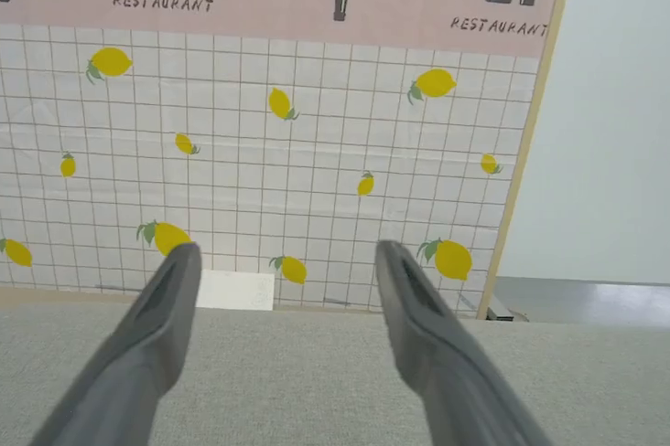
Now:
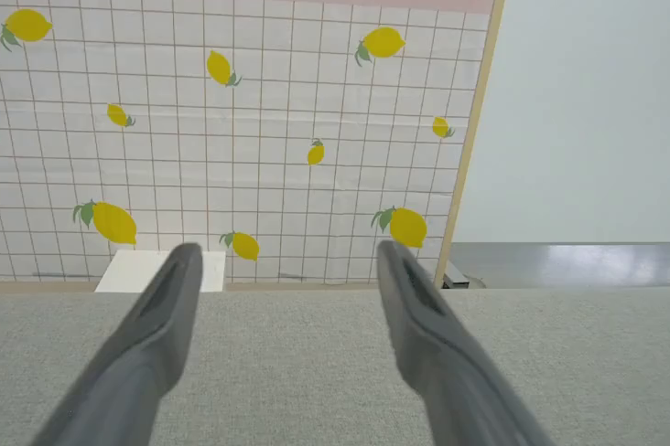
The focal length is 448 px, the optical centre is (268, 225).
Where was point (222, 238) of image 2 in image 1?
[272, 261]
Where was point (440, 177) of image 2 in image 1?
[487, 212]
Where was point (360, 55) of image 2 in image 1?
[412, 94]
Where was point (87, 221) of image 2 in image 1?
[149, 239]
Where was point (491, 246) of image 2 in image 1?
[537, 281]
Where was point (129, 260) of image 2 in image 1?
hidden
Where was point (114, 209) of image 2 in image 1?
[174, 229]
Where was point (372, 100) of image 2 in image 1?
[422, 136]
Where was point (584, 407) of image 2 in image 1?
[626, 433]
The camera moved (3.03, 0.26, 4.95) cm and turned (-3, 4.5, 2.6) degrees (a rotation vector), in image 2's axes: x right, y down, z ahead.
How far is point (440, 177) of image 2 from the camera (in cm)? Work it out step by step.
In image 1: (487, 212)
Lens distortion: small
Without the rotation = (487, 212) rotated by (3, -4.5, -2.6) degrees = (444, 180)
Disparity in x = 444 − 440 = 4 px, too small to triangulate
Depth by eye ≈ 88.5 cm
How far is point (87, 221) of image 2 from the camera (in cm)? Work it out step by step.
In image 1: (149, 239)
Lens distortion: small
Without the rotation = (149, 239) rotated by (3, -4.5, -2.6) degrees = (111, 222)
Disparity in x = 111 − 87 = 24 px
Pixels from centre = 111 − 268 = -157 px
Depth = (focal length × move right − pixels from centre × move ahead) ÷ disparity = (448 × 3.03 − (-157) × 4.95) ÷ 24 = (1357.44 − (-777.15)) ÷ 24 = 2134.59 ÷ 24 = 88.9 cm
